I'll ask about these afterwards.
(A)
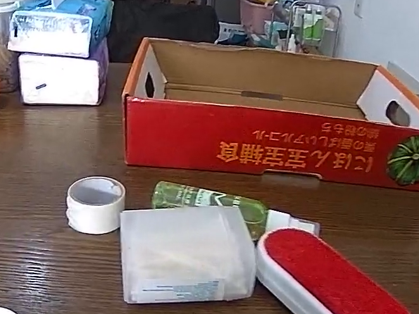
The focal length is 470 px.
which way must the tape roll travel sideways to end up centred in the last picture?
Right
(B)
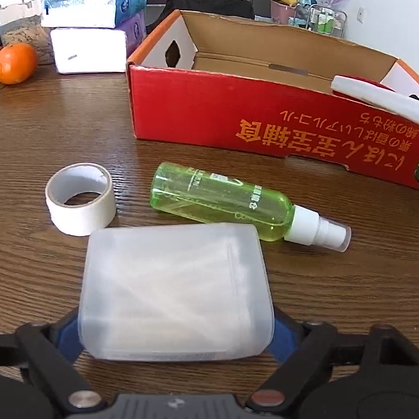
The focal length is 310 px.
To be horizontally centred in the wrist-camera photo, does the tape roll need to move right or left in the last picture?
Right
